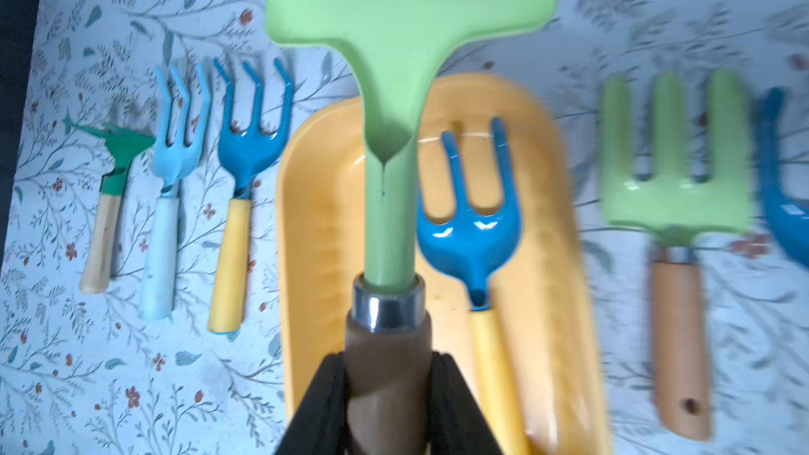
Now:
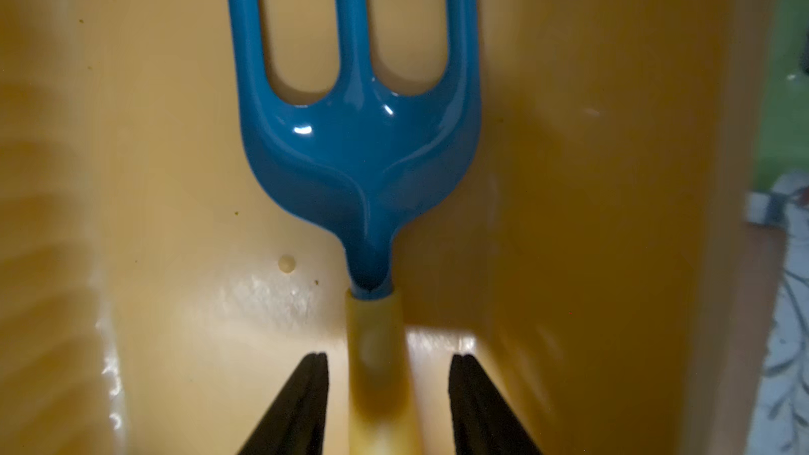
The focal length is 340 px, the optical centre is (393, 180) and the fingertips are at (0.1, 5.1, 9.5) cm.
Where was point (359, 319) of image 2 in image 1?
[474, 323]
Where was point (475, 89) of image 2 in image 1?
[517, 210]
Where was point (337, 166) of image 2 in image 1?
[457, 249]
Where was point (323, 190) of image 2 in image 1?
[452, 260]
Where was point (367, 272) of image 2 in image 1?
[476, 298]
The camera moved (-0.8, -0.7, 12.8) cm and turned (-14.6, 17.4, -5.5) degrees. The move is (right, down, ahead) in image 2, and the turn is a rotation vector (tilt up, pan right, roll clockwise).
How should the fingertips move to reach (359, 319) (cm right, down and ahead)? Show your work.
Match in image 1: (474, 323)
Lens distortion: small, but non-square pixels can throw off triangulation
Depth ≈ 9.8 cm
Right of the camera ≈ -1.0 cm
Down from the camera ≈ 3.8 cm
Offset = (right, down, depth) − fingertips = (-1.0, 3.8, 9.8) − (0.1, 5.1, 9.5) = (-1.1, -1.3, 0.3) cm
Between the fingers? maybe
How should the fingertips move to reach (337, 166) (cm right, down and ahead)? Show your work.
Match in image 1: (457, 249)
Lens distortion: small, but non-square pixels can throw off triangulation
Depth ≈ 10.3 cm
Right of the camera = (x − centre x) × depth ÷ focal length = (337 − 393) × 10.3 ÷ 340 = -1.7 cm
Down from the camera = (y − centre y) × depth ÷ focal length = (166 − 180) × 10.3 ÷ 340 = -0.4 cm
Offset = (right, down, depth) − fingertips = (-1.7, -0.4, 10.3) − (0.1, 5.1, 9.5) = (-1.8, -5.5, 0.8) cm
Between the fingers? no
